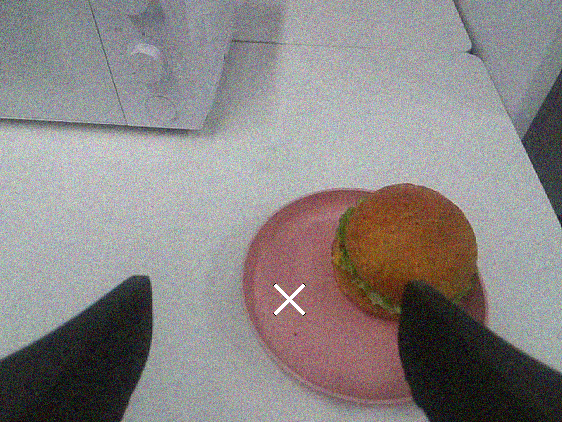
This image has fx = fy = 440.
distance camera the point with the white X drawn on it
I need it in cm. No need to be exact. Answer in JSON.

{"estimate_cm": 38}

